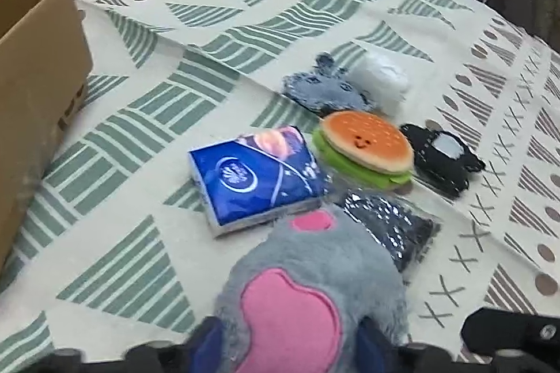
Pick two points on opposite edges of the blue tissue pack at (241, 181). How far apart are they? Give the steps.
Actual size ≈ 7.0 cm
Opposite edges: (200, 194), (316, 160)
Size in pixels = sqrt((316 - 200)^2 + (194 - 160)^2) = 121 px
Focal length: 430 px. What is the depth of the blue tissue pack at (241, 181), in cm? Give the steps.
Depth = focal length * actual size / size in pixels = 430 * 7.0 / 121 = 24.9 cm
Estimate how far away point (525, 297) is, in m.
0.245
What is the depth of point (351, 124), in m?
0.249
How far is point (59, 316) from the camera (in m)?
0.189
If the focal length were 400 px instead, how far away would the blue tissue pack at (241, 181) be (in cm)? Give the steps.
Depth = focal length * actual size / size in pixels = 400 * 7.0 / 121 = 23.1 cm
